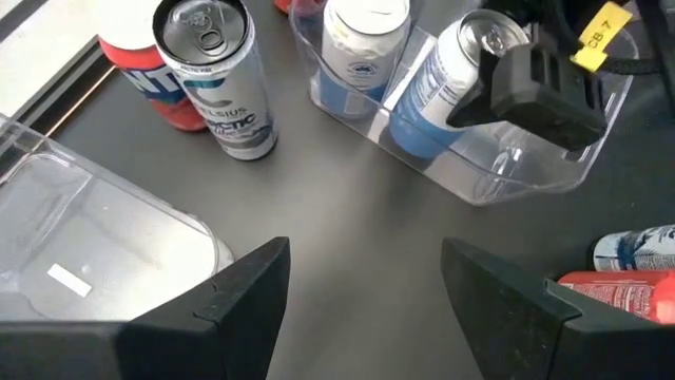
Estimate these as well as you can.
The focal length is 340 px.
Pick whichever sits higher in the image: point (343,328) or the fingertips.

the fingertips

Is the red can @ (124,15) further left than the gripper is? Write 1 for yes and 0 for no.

1

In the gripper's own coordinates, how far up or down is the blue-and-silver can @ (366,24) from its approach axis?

up by 3.3 inches

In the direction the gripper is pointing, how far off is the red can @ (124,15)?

6.2 inches

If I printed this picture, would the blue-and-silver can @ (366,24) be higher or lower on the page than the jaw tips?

higher

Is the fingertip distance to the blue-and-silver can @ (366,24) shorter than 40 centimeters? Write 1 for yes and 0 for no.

1

